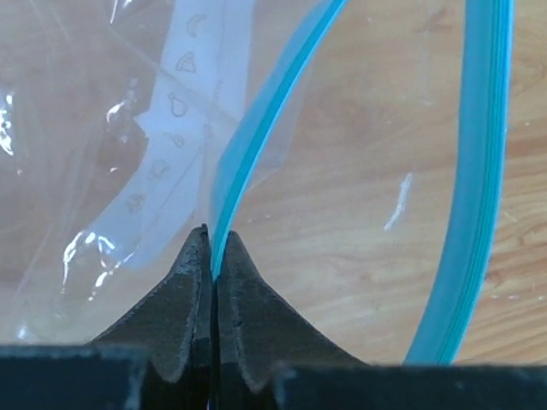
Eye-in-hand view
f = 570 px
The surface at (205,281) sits 11 centimetres from the camera.
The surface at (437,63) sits 31 centimetres from the camera.
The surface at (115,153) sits 28 centimetres from the camera.
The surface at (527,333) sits 34 centimetres from the camera.
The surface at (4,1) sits 27 centimetres from the camera.
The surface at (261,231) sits 30 centimetres from the camera.
